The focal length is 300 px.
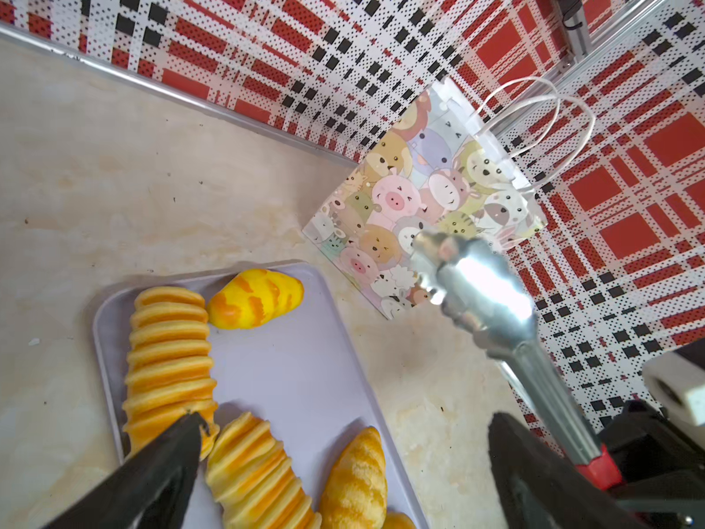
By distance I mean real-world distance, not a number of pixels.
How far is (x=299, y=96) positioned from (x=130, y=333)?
0.480 meters

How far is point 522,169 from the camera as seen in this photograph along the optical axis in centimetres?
76.3

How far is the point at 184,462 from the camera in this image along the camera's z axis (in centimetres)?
8.7

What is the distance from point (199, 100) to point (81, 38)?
0.148 metres

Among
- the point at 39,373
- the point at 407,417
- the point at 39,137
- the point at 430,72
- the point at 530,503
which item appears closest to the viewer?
the point at 530,503

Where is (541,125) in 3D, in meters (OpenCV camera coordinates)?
(0.460, -0.318, 0.733)

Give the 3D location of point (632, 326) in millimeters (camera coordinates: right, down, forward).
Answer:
(568, 118, 620)

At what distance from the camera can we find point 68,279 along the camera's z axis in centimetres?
25.2

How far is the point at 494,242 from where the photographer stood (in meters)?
0.387

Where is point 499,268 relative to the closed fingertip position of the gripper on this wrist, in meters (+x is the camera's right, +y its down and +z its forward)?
(0.080, -0.048, 0.063)

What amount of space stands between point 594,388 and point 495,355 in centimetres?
68.8

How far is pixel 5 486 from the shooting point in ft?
0.610

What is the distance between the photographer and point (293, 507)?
9.74 inches

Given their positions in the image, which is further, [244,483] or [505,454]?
[244,483]

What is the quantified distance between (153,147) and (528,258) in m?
0.798

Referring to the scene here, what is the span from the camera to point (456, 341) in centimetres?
63.6

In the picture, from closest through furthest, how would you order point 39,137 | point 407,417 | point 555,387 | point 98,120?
point 555,387 < point 39,137 < point 98,120 < point 407,417

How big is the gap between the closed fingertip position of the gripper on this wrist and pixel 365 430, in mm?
302

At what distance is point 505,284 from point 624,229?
2.228 feet

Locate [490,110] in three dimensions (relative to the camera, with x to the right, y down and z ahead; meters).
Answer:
(0.346, -0.362, 0.753)

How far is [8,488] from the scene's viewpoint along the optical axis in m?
0.187

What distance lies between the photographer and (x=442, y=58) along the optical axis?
58.7cm

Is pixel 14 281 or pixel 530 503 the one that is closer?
pixel 530 503

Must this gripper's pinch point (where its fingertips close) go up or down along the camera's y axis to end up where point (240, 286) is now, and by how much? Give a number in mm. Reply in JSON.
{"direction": "up", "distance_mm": 28}

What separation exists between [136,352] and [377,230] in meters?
0.301

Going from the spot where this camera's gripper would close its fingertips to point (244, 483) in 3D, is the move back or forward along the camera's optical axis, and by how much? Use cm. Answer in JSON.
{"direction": "forward", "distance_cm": 14.3}

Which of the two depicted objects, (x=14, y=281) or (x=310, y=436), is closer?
(x=14, y=281)
